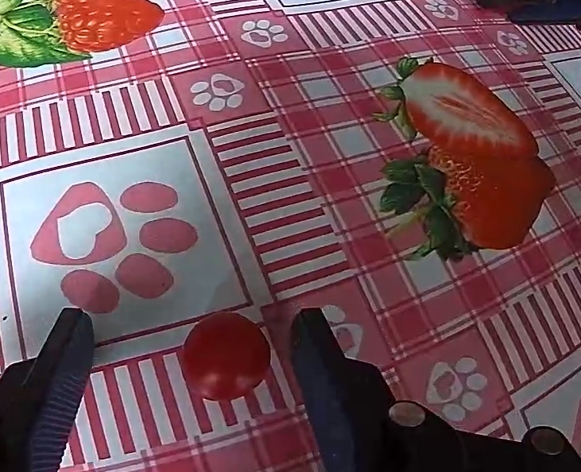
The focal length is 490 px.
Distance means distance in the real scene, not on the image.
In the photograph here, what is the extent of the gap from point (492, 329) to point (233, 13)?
0.527ft

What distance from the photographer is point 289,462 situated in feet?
0.378

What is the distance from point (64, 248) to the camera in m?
0.132

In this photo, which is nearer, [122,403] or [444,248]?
[122,403]

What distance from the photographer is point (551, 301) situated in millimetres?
149

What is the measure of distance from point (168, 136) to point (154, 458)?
0.102 metres

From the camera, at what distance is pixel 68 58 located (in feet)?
0.558

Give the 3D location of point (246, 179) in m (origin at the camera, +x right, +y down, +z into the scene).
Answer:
(-0.014, -0.018, 0.154)

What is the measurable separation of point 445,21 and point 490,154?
8.3 centimetres

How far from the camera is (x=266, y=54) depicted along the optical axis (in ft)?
0.605

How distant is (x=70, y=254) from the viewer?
0.433 ft

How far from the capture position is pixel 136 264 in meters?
0.135

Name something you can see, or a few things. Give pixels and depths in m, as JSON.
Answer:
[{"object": "red cherry tomato", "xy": [225, 357], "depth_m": 0.110}]

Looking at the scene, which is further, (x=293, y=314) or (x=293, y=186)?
(x=293, y=186)

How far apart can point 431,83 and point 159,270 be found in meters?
0.132

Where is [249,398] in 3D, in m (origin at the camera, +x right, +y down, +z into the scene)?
(-0.009, 0.042, 0.122)

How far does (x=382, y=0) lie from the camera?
216 mm

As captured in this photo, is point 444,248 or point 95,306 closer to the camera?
point 95,306
